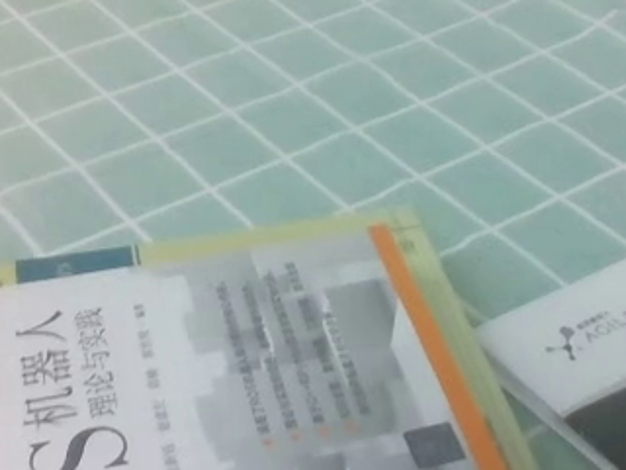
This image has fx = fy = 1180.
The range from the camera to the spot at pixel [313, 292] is 40.9 centimetres.
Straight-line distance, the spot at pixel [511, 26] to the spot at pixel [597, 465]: 31.2 centimetres.
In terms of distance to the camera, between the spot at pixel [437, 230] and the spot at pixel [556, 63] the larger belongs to the spot at pixel [556, 63].
